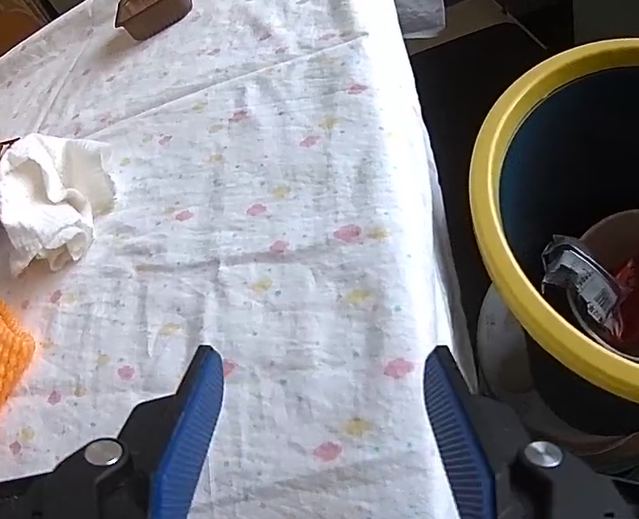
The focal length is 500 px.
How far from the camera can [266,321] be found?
0.194 meters

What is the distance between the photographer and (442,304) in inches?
7.23

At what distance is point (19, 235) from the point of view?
0.770ft

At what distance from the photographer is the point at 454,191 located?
3.326ft

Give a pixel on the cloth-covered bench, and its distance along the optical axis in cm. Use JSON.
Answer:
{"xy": [296, 224], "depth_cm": 21.3}

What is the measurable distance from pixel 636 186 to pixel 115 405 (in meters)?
0.376

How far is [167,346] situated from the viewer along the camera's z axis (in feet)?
0.673

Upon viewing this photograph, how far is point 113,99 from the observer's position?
33.6cm

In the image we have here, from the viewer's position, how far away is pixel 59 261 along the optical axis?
25.9 centimetres

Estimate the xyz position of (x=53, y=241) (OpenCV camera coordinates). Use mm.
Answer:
(-140, -8, 236)

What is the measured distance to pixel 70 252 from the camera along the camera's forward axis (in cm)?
25.1

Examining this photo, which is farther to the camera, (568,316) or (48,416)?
(568,316)

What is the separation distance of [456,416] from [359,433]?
7.3 centimetres

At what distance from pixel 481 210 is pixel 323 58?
0.123m

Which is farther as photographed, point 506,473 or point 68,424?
point 68,424

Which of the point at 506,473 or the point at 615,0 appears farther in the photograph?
the point at 615,0

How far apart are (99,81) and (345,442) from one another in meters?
0.349

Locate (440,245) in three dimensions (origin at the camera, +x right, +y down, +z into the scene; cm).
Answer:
(5.1, -0.6, 20.6)
